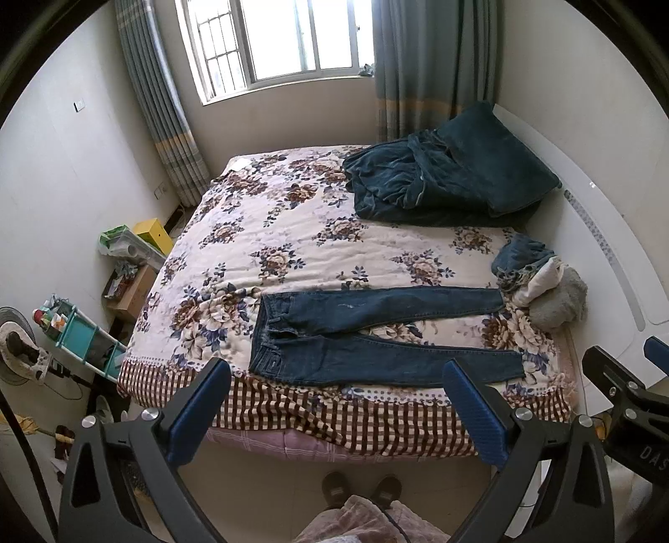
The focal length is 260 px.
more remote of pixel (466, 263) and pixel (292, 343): pixel (466, 263)
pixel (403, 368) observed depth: 757 mm
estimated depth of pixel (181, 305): 968 mm
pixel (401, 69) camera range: 1214 mm
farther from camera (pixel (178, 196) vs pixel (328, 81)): pixel (178, 196)
